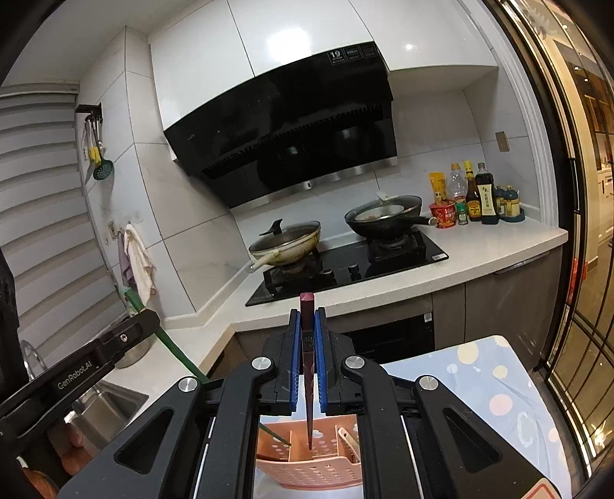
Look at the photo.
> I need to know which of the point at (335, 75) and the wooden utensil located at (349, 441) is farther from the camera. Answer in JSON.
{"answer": "point at (335, 75)"}
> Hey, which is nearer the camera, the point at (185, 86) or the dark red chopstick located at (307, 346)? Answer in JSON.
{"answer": "dark red chopstick located at (307, 346)"}
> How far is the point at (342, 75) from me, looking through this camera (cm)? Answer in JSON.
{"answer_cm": 63}
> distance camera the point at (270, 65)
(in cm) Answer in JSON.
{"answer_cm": 64}
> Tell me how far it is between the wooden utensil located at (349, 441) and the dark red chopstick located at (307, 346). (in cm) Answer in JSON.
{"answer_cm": 24}
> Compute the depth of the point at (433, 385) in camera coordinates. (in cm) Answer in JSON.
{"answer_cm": 6}
